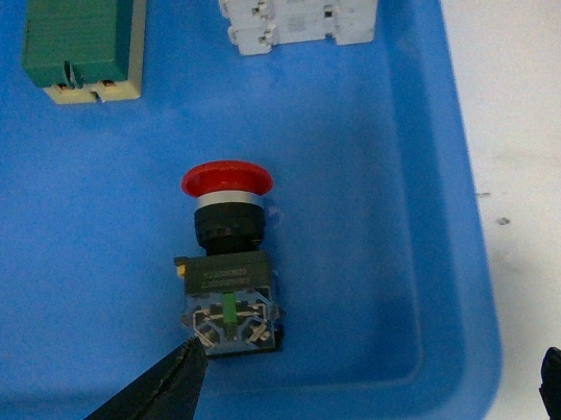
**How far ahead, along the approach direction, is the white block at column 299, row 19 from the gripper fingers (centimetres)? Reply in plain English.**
Depth-wise, along the approach, the white block at column 299, row 19 lies in front of the fingers by 15.9 cm.

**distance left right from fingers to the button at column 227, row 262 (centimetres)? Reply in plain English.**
Laterally, the button at column 227, row 262 lies away from the gripper tips by 4.7 cm to the left.

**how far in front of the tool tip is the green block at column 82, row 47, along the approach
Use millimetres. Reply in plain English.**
For the fingertips to be even with the green block at column 82, row 47, the arm must advance 132 mm.

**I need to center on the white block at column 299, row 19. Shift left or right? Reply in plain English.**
Relative to the gripper, the white block at column 299, row 19 is on the left.

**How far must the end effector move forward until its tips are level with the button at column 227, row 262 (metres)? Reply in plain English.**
Counting only the direction the gripper points, the button at column 227, row 262 is ahead of the jaw tips by 0.056 m.

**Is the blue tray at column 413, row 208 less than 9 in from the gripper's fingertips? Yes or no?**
Yes.

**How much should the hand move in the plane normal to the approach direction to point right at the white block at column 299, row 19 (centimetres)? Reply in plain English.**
In the end effector's frame, pointing the fingers straight at the white block at column 299, row 19 calls for a shift of 2.3 cm to the left and 6.9 cm up.

